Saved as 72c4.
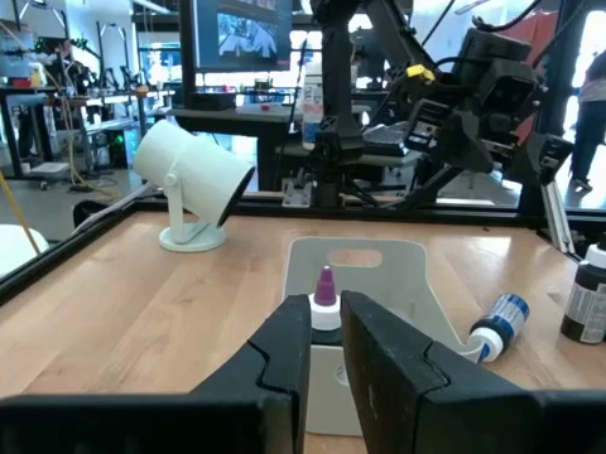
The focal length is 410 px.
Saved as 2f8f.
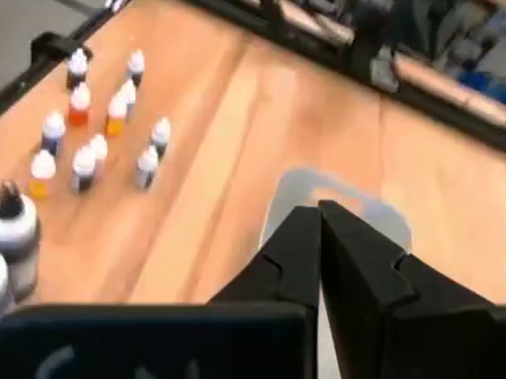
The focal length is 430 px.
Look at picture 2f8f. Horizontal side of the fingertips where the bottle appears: left
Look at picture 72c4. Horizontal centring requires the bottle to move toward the left.
